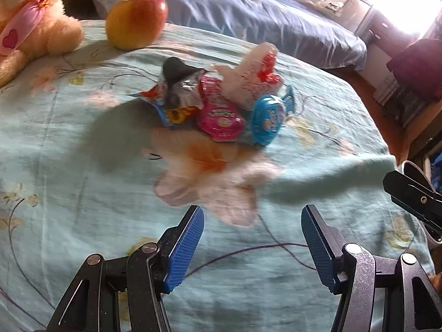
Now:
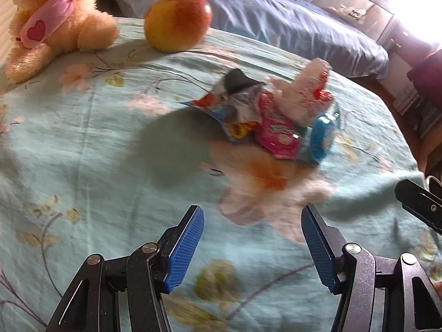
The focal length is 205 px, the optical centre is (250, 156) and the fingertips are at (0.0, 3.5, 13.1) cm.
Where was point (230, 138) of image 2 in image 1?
[167, 124]
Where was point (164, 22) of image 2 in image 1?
[121, 21]
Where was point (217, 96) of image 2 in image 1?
[160, 86]
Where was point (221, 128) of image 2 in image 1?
[158, 115]
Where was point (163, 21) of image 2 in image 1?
[120, 20]
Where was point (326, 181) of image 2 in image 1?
[272, 163]
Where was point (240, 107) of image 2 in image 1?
[183, 95]
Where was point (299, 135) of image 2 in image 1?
[242, 118]
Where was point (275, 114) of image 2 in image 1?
[219, 99]
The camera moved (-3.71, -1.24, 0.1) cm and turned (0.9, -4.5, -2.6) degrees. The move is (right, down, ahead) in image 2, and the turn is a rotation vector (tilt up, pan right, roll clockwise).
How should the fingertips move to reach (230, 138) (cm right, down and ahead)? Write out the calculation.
In image 1: (167, 124)
Lens distortion: too large to triangulate
Depth ≈ 16.2 cm
Right of the camera = (x - centre x) * depth / focal length = (230 - 250) * 16.2 / 205 = -1.6 cm
Down from the camera = (y - centre y) * depth / focal length = (138 - 156) * 16.2 / 205 = -1.4 cm
From the fingertips = (right, down, depth) - fingertips = (-1.6, -1.4, 16.2) - (0.0, 3.5, 13.1) = (-1.6, -4.9, 3.1) cm
Between the fingers? no
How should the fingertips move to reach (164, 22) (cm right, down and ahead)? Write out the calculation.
In image 1: (121, 21)
Lens distortion: too large to triangulate
Depth ≈ 19.2 cm
Right of the camera ≈ -10.4 cm
Down from the camera ≈ -16.2 cm
From the fingertips = (right, down, depth) - fingertips = (-10.4, -16.2, 19.2) - (0.0, 3.5, 13.1) = (-10.4, -19.7, 6.1) cm
Between the fingers? no
